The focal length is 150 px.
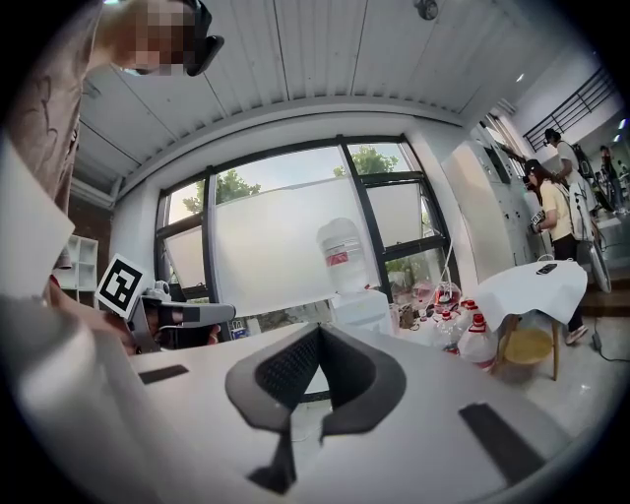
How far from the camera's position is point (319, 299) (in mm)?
1362

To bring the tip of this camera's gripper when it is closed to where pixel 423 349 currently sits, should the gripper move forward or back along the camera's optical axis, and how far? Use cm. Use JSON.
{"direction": "back", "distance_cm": 4.8}

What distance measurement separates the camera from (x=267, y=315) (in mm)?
1403

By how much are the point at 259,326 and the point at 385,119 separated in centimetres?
278.4

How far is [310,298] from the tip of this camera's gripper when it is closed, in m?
1.323

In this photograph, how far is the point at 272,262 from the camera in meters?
1.406

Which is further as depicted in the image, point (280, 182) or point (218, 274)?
point (280, 182)

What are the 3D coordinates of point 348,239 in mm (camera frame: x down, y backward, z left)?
(-56, -843, -172)

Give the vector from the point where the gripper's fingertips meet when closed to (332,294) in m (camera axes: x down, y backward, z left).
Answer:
(0.375, -1.261, -0.131)

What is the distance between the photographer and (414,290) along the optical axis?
1564 millimetres

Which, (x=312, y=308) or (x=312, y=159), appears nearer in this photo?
(x=312, y=308)

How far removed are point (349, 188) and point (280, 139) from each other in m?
0.998

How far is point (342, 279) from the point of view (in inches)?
32.84

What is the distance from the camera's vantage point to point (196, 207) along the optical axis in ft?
4.873

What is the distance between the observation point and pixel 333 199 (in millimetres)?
1505

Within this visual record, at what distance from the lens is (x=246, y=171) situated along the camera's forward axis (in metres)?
1.570

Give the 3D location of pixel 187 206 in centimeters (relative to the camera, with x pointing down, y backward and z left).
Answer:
(-55.0, -149.7, 167.2)

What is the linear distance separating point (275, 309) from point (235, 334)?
0.424 m

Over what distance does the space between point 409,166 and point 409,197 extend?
1.619ft

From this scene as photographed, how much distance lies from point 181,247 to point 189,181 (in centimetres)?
88.6

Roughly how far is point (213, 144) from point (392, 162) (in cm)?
218.1

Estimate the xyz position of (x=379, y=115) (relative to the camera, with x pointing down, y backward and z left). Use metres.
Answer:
(-1.599, -1.353, -0.721)

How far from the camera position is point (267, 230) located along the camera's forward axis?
1451mm

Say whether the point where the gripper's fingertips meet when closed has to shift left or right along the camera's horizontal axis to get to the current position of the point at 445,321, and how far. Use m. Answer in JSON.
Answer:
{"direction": "right", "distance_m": 1.013}
